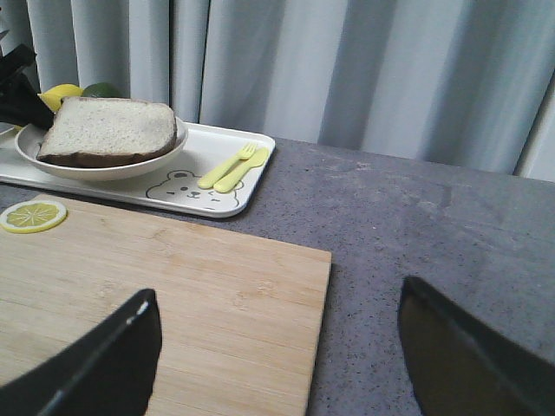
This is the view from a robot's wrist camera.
Switching sharp focus from the lemon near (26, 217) to the lime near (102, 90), should the focus distance move farther or nearer?
[1] farther
[2] nearer
[1]
Would shoving the lime rightward bring it closer to the middle of the picture?
[1] no
[2] yes
[2]
If paint floods the photo upward from the bottom, does the lime stay clear of it longer than the lemon?
[1] no
[2] yes
[2]
If this photo were rotated 360 degrees, which side would the lime be on, left or right?
[1] left
[2] right
[1]
